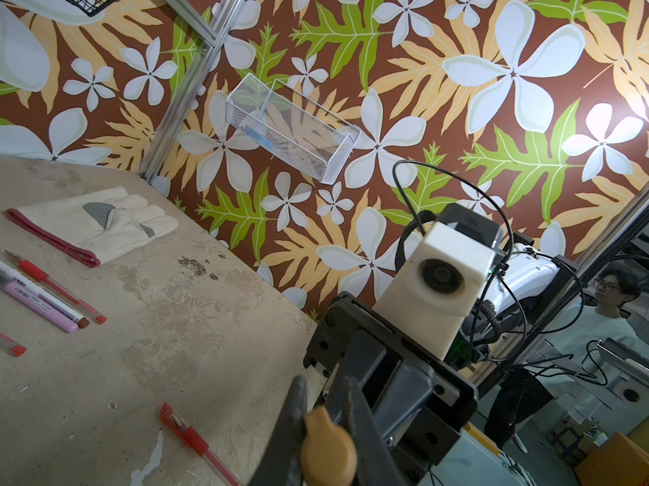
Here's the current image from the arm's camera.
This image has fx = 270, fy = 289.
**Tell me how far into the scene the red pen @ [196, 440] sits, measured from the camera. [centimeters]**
29.0 centimeters.

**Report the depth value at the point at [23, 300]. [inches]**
11.5 inches.

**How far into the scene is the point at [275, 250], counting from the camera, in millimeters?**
757 millimeters.

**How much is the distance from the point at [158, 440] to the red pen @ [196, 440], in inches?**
1.4 inches.

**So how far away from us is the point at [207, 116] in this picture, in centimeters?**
74.7 centimeters.

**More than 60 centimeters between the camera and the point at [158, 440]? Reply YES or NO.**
NO.

